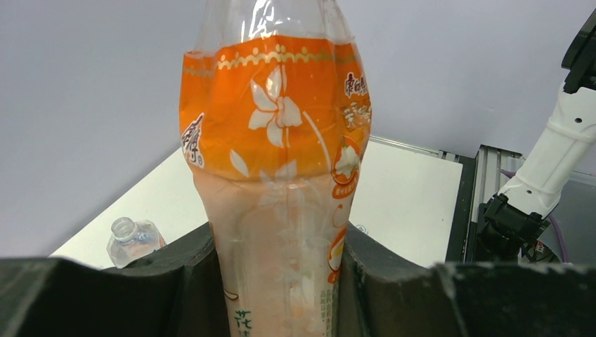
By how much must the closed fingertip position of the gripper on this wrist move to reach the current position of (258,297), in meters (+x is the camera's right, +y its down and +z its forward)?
(-0.005, 0.017, -0.067)

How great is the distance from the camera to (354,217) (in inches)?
24.97

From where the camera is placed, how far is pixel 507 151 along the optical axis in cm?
74.6

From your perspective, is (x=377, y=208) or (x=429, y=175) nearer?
(x=377, y=208)

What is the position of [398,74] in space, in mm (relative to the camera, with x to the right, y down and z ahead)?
(251, -242, 747)

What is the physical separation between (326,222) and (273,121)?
29 mm

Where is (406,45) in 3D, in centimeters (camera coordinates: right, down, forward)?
(25.5, -29.2, 69.8)

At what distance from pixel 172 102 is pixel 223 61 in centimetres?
79.7

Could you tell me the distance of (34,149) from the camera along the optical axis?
534mm

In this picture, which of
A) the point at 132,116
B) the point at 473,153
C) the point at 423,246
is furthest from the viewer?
the point at 473,153

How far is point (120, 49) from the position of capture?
0.62 meters

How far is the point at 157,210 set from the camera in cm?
67.8

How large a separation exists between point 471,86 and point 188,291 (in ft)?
2.57

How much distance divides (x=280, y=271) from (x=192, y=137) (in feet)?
0.13

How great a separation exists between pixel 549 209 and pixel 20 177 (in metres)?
0.85

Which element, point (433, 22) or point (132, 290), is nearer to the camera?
point (132, 290)

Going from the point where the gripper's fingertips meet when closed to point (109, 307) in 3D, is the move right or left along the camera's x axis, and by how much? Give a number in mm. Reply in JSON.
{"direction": "left", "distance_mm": 22}

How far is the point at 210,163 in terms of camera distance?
0.07 meters

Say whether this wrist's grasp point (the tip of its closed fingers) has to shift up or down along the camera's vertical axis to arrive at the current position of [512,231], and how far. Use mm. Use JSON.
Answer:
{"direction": "down", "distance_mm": 75}

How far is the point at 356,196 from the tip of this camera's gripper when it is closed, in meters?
0.55

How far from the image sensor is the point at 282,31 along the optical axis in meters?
0.06

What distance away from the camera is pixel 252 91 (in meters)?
0.06

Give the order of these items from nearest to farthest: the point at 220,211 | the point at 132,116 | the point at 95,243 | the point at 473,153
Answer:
the point at 220,211
the point at 95,243
the point at 132,116
the point at 473,153

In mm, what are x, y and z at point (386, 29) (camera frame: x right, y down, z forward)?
(208, -328, 695)

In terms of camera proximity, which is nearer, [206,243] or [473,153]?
[206,243]

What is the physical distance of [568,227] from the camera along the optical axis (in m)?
0.59

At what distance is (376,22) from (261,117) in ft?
2.43
